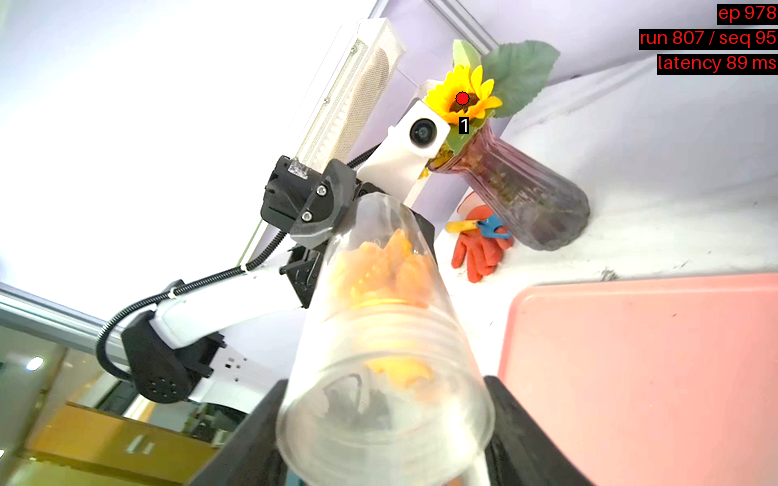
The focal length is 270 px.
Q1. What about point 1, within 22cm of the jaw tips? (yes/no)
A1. No.

